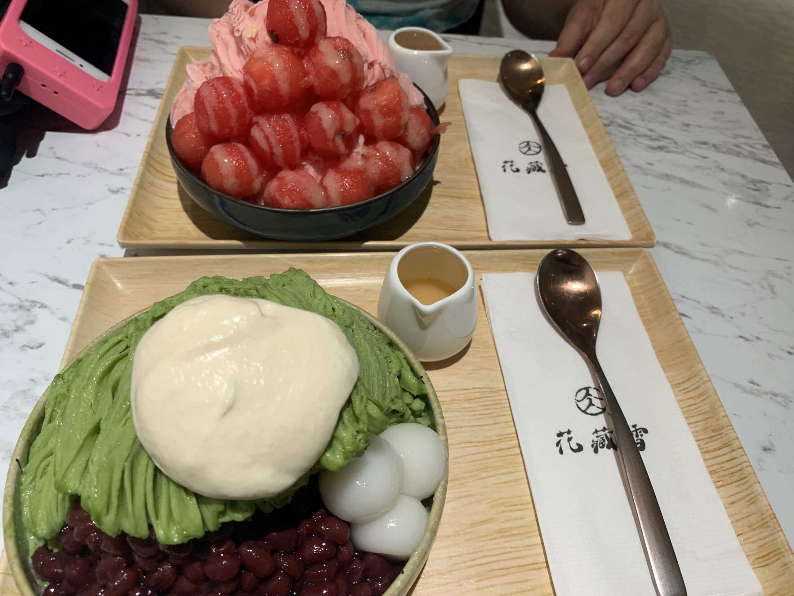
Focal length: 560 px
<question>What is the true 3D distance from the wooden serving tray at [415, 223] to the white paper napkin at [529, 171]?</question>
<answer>93 mm</answer>
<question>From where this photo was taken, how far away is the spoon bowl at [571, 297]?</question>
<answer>306 mm</answer>
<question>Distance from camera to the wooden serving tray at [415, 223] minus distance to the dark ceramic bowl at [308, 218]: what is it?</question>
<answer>53 mm</answer>
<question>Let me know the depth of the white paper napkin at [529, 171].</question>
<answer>378 mm</answer>
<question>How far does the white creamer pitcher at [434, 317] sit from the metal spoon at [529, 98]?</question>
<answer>246 mm</answer>
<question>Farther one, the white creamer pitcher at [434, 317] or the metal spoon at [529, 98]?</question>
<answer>the metal spoon</answer>
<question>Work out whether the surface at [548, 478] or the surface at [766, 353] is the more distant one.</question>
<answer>the surface at [766, 353]</answer>
